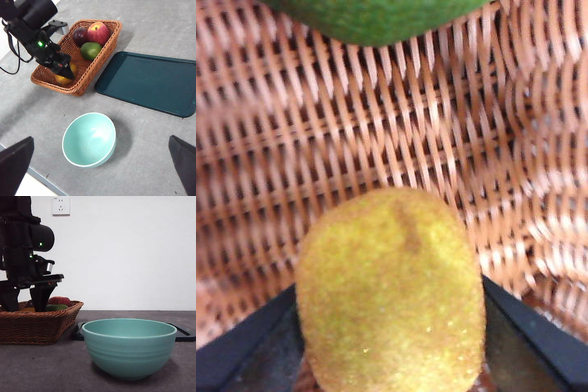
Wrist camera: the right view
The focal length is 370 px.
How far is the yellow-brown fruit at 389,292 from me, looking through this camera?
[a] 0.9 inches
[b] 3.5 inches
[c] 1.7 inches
b
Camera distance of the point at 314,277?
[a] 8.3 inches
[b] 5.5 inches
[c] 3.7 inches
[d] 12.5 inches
c
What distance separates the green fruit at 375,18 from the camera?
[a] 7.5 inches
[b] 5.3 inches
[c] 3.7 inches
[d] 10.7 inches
c
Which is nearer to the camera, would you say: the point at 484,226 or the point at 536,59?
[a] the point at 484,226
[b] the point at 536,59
b
